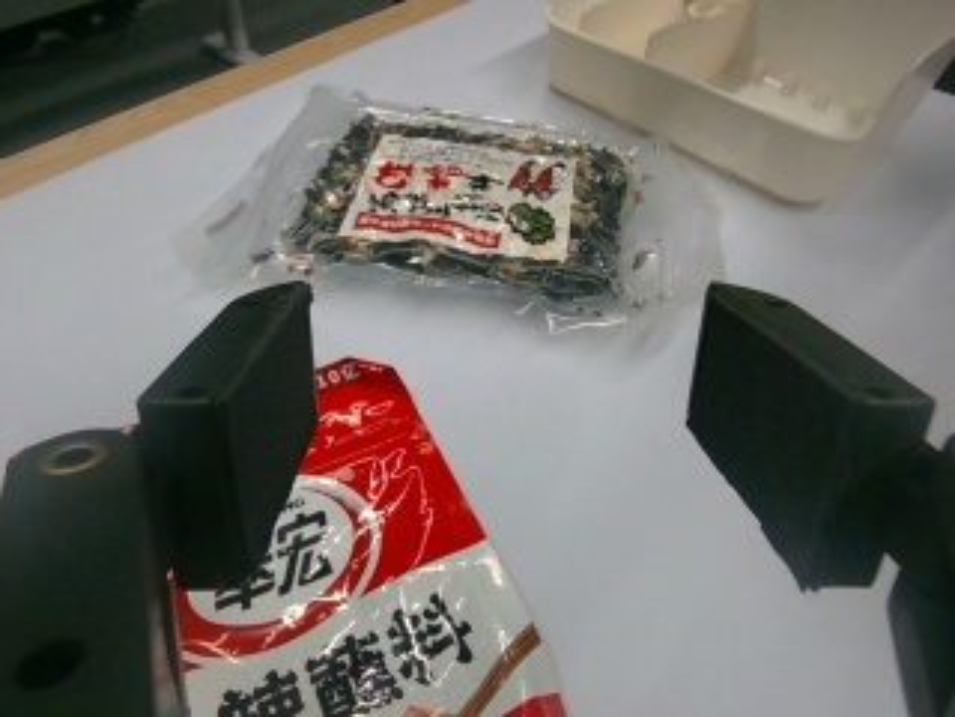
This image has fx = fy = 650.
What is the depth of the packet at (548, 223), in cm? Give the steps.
Physical size: about 25.5 cm
Edges: (261, 176), (717, 252)
Size in pixels = sqrt((717 - 261)^2 + (252 - 176)^2) = 462 px
Distance from the camera = focal length * physical size / size in pixels = 650 * 25.5 / 462 = 35.9 cm
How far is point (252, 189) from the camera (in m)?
0.372
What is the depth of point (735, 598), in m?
0.238
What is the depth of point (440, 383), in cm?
29.5
